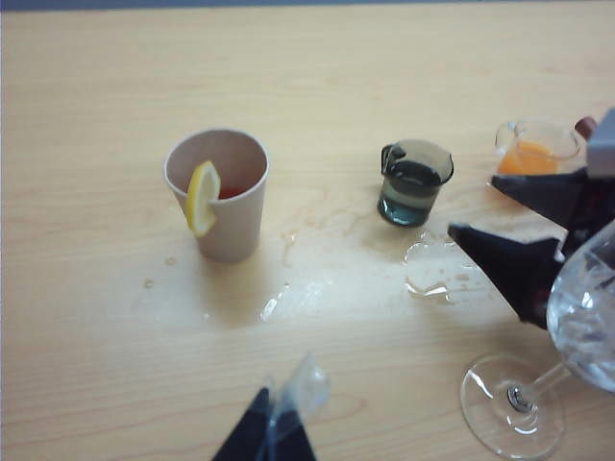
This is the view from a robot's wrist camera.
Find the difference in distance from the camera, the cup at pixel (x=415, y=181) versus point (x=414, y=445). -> 0.078 m
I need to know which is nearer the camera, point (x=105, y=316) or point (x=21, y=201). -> point (x=105, y=316)
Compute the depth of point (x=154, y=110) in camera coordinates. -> 0.483 m
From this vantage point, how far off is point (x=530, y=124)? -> 0.441 m
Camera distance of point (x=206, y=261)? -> 0.369 m
